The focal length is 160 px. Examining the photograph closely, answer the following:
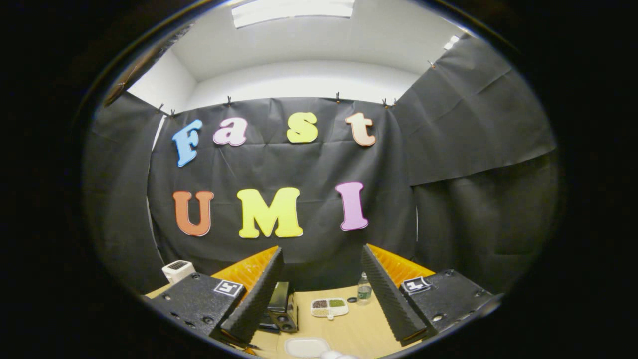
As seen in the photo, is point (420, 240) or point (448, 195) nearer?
point (448, 195)

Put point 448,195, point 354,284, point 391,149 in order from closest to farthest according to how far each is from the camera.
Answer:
point 448,195
point 354,284
point 391,149

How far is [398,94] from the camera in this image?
3.823ft

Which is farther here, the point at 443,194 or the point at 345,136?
the point at 345,136

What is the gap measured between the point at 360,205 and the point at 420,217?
1.478 feet

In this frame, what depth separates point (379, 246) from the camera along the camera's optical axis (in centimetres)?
88.2

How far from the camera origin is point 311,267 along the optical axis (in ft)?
2.589

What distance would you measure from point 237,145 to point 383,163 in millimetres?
933

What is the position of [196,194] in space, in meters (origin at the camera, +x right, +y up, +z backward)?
(-0.728, -0.079, -0.727)

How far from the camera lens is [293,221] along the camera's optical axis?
83.3 cm

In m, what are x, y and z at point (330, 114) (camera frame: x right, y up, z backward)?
(0.074, 0.529, -1.006)

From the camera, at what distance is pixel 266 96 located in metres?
0.986

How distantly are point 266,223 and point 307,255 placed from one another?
0.989ft

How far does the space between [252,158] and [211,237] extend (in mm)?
585

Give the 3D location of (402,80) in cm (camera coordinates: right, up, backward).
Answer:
(89.7, 126.2, -120.9)

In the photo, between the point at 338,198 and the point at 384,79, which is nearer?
the point at 338,198

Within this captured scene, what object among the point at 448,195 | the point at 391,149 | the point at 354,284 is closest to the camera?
the point at 448,195

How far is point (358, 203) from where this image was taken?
901mm

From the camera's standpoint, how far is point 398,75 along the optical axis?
120.6 centimetres

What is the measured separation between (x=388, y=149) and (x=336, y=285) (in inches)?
42.12

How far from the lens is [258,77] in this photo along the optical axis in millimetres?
1032

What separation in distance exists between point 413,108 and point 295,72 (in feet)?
3.452

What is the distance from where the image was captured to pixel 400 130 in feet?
3.335
